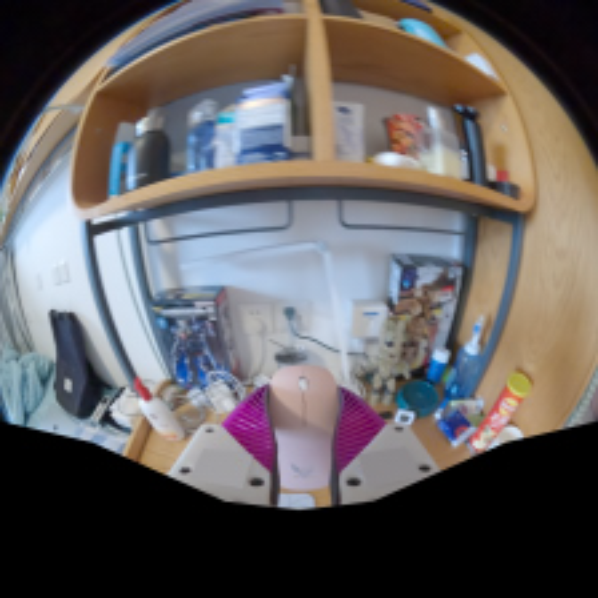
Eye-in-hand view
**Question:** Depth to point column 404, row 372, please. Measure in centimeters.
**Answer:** about 60.0 cm

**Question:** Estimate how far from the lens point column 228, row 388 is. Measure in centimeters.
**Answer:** about 57.8 cm

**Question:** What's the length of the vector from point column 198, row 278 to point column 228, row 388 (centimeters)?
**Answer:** about 30.3 cm

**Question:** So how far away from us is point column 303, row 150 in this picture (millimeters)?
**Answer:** about 281 mm

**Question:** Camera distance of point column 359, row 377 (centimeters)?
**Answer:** about 63.6 cm

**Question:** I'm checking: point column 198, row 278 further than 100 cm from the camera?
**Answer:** no

